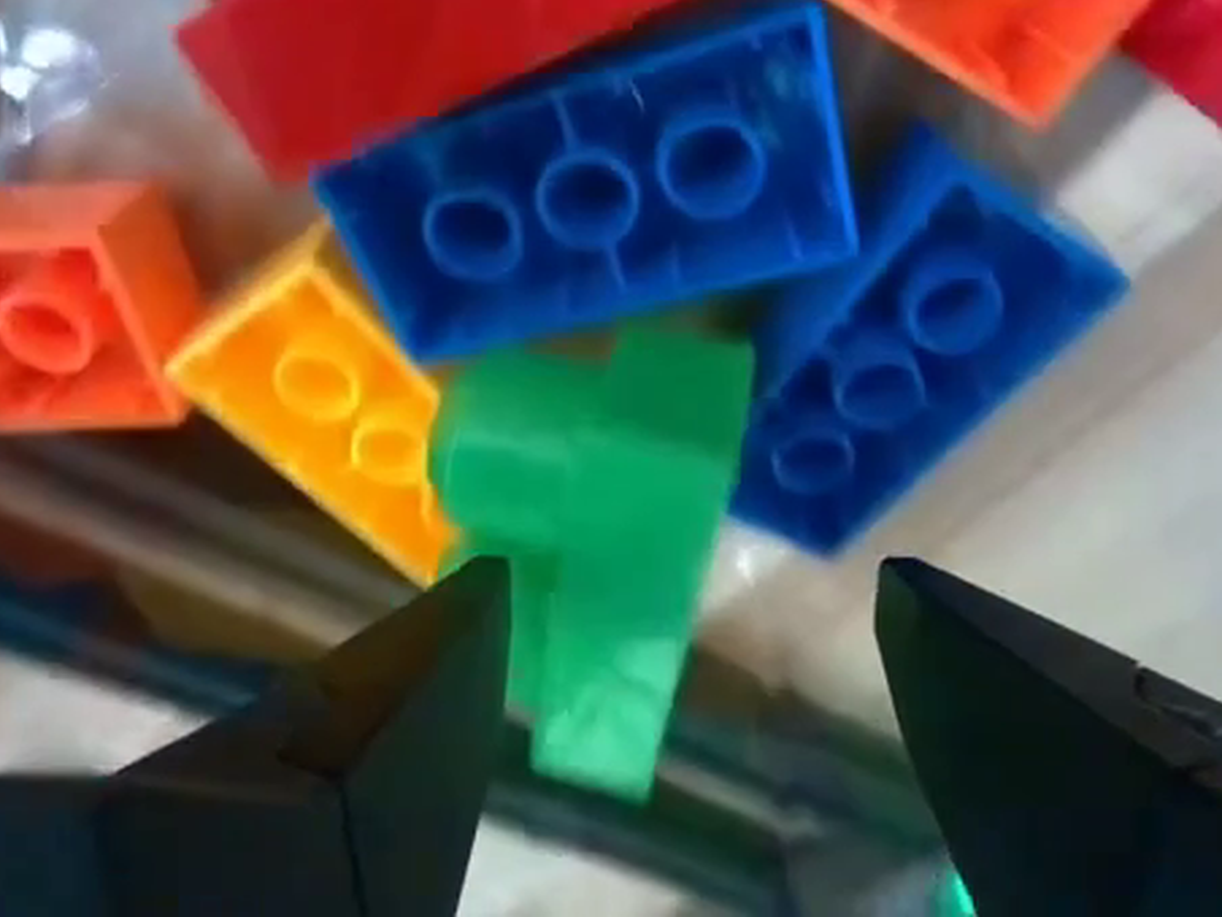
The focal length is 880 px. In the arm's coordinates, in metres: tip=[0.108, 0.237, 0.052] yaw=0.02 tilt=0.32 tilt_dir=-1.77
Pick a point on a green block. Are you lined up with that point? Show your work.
Green block: at (585, 447)
Going straight down, the gripper lands at: (699, 577)
Gap right in the picture ~ -0.015 m
Gap up in the picture ~ 0.018 m
Picture right, in the arm's axes = (cos(yaw), sin(yaw)) = (cos(0.02), sin(0.02)) = (1.000, 0.020)
Picture up, in the arm's axes = (-sin(yaw), cos(yaw)) = (-0.020, 1.000)
Move = gap right * picture right + gap up * picture up = -0.015 * (1.000, 0.020) + 0.018 * (-0.020, 1.000) = (-0.015, 0.018) m
Target = tip + move = (0.108, 0.237) + (-0.015, 0.018) = (0.093, 0.255) m
Distance to move = sqrt((-0.015)**2 + 0.018**2) = 0.023 m
Lined up (within 0.02 m)? 0.023 >= 0.02, so no
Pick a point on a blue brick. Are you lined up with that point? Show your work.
Blue brick: at (625, 190)
Going straight down, the gripper lands at: (699, 577)
Gap right in the picture ~ -0.012 m
Gap up in the picture ~ 0.039 m
Picture right, in the arm's axes = (cos(yaw), sin(yaw)) = (cos(0.02), sin(0.02)) = (1.000, 0.020)
Picture up, in the arm's axes = (-sin(yaw), cos(yaw)) = (-0.020, 1.000)
Move = gap right * picture right + gap up * picture up = -0.012 * (1.000, 0.020) + 0.039 * (-0.020, 1.000) = (-0.013, 0.039) m
Target = tip + move = (0.108, 0.237) + (-0.013, 0.039) = (0.095, 0.276) m
Distance to move = sqrt((-0.013)**2 + 0.039**2) = 0.041 m
Lined up (within 0.02 m)? 0.041 >= 0.02, so no
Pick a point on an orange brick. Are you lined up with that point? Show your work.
Orange brick: at (36, 271)
Going straight down, the gripper lands at: (699, 577)
Gap right in the picture ~ -0.096 m
Gap up in the picture ~ 0.026 m
Picture right, in the arm's axes = (cos(yaw), sin(yaw)) = (cos(0.02), sin(0.02)) = (1.000, 0.020)
Picture up, in the arm's axes = (-sin(yaw), cos(yaw)) = (-0.020, 1.000)
Move = gap right * picture right + gap up * picture up = -0.096 * (1.000, 0.020) + 0.026 * (-0.020, 1.000) = (-0.097, 0.024) m
Target = tip + move = (0.108, 0.237) + (-0.097, 0.024) = (0.011, 0.261) m
Distance to move = sqrt((-0.097)**2 + 0.024**2) = 0.100 m
Lined up (within 0.02 m)? 0.100 >= 0.02, so no
